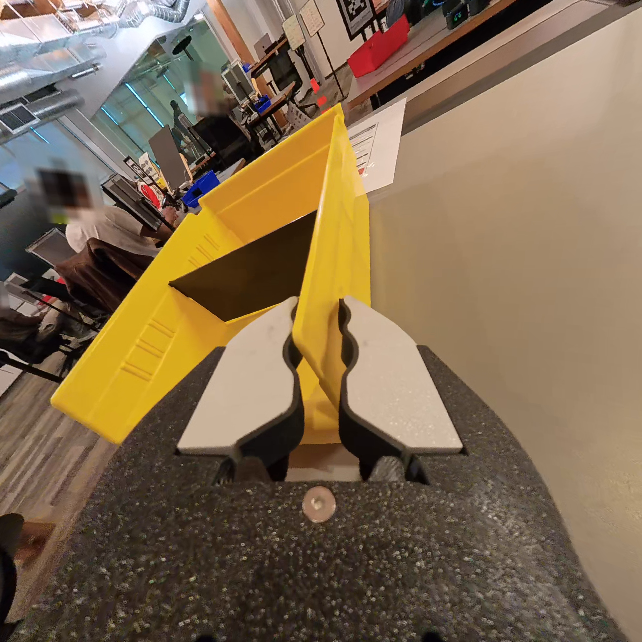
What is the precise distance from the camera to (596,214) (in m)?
0.17

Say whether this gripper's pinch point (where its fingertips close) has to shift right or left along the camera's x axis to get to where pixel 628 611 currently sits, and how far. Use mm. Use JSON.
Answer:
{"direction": "right", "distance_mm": 101}

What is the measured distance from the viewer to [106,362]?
0.706ft

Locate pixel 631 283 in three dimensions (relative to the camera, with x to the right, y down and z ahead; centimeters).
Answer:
(16.3, -2.0, 14.1)

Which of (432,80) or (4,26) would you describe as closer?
(432,80)

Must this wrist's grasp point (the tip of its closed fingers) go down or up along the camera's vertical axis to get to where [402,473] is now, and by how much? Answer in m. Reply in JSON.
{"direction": "down", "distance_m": 0.043}

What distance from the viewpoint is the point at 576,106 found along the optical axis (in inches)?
9.45

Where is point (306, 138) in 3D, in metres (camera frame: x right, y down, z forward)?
(-0.015, -0.192, 0.284)

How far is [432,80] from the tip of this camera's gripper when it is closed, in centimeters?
54.5

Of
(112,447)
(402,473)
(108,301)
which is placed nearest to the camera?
(402,473)

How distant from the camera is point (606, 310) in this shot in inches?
5.51

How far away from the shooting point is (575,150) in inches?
8.33

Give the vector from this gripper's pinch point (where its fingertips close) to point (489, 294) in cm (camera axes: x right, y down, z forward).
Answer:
(11.2, -0.7, 3.6)

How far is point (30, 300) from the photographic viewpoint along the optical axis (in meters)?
2.86

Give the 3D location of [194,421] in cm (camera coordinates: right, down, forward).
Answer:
(-3.2, 2.6, 6.9)

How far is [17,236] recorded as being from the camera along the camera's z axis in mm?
3834

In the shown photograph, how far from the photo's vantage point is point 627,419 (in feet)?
0.37

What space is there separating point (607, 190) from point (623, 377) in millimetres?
136

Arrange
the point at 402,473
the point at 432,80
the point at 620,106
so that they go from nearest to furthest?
1. the point at 402,473
2. the point at 620,106
3. the point at 432,80

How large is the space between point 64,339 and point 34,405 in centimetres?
107.8

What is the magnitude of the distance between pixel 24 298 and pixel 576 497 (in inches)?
165.04

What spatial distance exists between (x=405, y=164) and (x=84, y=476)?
8.937 ft

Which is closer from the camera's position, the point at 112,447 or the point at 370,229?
the point at 370,229

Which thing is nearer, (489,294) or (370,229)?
(489,294)

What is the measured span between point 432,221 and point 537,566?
0.842 ft

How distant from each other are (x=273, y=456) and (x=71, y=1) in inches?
289.23

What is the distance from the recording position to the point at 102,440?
2.09 metres
